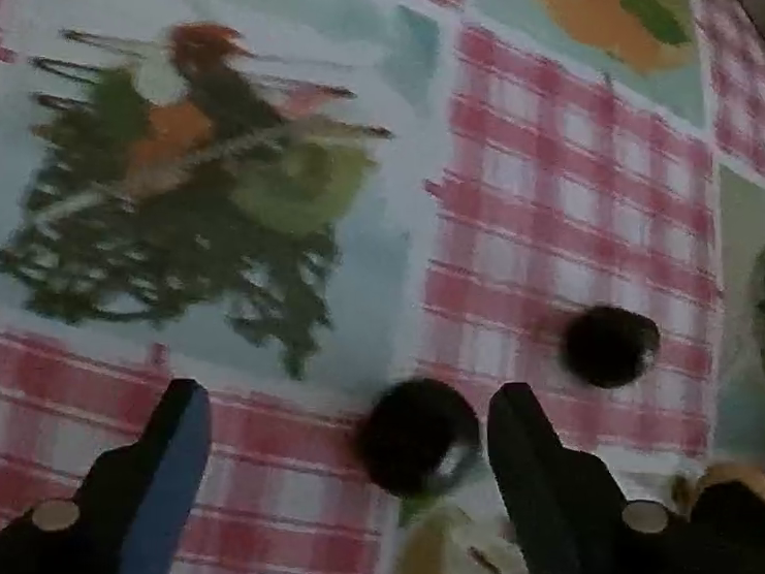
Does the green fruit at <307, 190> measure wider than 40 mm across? No
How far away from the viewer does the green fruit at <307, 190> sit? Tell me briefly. About 158 mm from the camera.
